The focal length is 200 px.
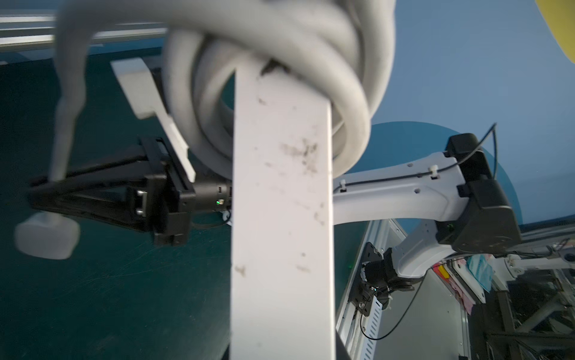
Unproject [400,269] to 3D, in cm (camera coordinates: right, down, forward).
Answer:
(25.4, 15.3, 43.9)

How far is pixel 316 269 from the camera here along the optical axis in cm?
5.2

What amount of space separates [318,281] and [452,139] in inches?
10.55

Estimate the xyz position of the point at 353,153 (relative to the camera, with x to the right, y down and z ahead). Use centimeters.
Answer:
(2.5, -1.3, 7.2)

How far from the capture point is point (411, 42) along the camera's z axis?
483mm

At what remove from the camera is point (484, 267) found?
0.868m

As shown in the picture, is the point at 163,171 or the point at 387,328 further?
the point at 387,328

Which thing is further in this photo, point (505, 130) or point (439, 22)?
point (505, 130)

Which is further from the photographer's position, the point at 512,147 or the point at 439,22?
the point at 512,147

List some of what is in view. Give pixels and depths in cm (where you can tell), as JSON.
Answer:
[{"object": "cord coils", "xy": [351, 103]}, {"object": "power strip", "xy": [280, 202], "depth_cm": 5.2}, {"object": "plug", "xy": [46, 235], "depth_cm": 14.7}]

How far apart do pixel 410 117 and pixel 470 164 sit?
41.3 centimetres

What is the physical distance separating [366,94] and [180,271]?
14.10 inches

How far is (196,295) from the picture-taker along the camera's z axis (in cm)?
32.8

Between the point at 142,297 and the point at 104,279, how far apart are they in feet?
0.177

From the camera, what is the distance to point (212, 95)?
60 millimetres

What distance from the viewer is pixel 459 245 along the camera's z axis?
0.270 metres

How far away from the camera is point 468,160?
0.224 meters

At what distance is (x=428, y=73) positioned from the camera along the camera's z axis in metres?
0.500
